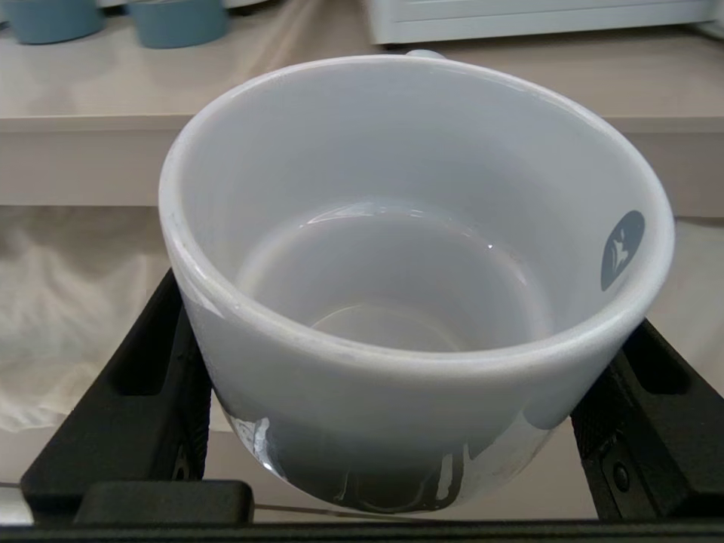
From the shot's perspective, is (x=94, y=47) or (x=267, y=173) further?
(x=94, y=47)

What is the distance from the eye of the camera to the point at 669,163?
1.410 feet

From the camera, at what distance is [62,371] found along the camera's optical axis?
0.812m

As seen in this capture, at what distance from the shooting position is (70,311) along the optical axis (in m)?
0.762

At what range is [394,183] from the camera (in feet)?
0.438

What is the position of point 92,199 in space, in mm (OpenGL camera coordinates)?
(-286, 76, -507)

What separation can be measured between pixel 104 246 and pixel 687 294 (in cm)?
82.5

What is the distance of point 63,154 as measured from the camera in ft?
1.537

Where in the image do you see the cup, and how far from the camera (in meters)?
(414, 302), 0.139 meters

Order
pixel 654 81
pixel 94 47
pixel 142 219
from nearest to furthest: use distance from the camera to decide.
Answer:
pixel 654 81 → pixel 94 47 → pixel 142 219

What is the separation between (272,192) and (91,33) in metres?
0.688

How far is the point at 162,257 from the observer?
701 mm

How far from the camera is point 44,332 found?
0.796 m

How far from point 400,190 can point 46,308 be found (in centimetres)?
82.5

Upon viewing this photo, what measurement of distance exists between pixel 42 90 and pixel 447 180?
0.530m

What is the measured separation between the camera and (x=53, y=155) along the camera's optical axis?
46.9cm

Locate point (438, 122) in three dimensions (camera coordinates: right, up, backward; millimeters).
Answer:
(19, 37, -122)

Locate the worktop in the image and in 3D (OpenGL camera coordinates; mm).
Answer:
[82,97], at (-276, 171, -471)

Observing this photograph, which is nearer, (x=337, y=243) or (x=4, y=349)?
(x=337, y=243)
